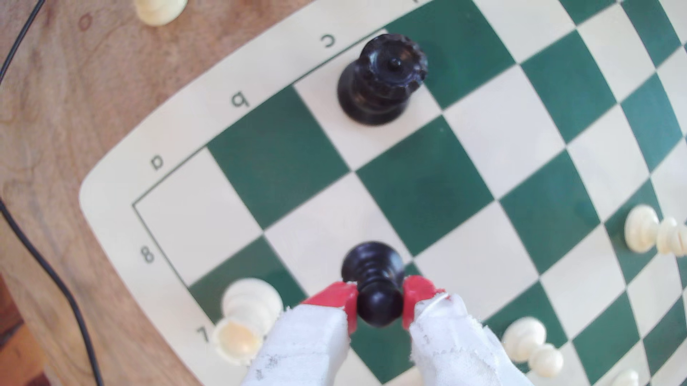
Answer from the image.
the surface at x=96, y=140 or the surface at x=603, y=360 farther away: the surface at x=603, y=360
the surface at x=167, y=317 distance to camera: 146 mm
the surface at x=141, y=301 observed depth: 145 mm
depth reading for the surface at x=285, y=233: 146 mm
